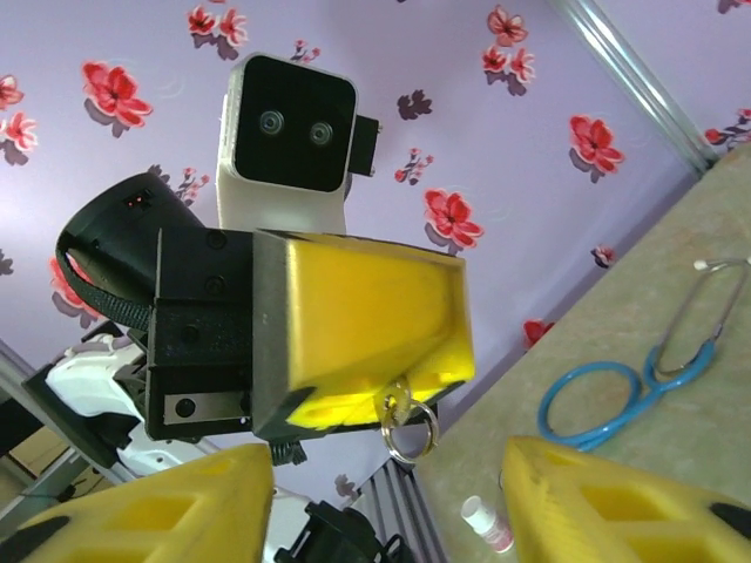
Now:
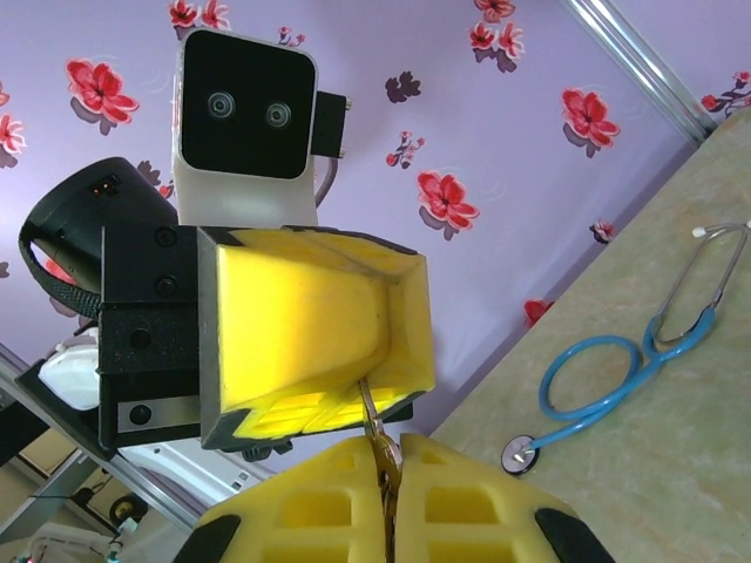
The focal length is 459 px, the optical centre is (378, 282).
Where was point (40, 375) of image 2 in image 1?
[47, 380]
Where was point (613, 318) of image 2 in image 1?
[613, 344]
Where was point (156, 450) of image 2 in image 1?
[159, 460]
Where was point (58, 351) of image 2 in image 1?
[66, 356]
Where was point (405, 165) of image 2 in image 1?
[413, 182]
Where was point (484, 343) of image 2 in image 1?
[482, 360]
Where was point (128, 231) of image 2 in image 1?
moved
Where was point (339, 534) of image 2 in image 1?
on the gripper
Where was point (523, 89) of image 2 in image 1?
[532, 113]
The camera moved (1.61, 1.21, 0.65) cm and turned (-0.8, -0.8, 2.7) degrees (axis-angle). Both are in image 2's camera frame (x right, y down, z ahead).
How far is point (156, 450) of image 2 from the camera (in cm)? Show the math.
In image 1: (159, 460)
Lens distortion: small
Without the rotation = (159, 460) rotated by (0.8, 0.8, -2.7) degrees = (176, 461)
Parallax in x = 176 - 156 = 20 px
Pixels from centre = 176 - 378 = -202 px
Depth = (focal length * move right - pixels from centre * move ahead) / parallax = (459 * 1.61 - (-202) * 0.65) / 20 = (738.99 - (-131.3)) / 20 = 870.29 / 20 = 43.5 cm
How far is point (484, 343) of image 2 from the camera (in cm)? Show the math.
In image 1: (482, 360)
Lens distortion: small
Without the rotation = (482, 360) rotated by (0.8, 0.8, -2.7) degrees = (492, 349)
Parallax in x = 492 - 484 = 8 px, too small to triangulate
Depth by eye ≈ 76.9 cm
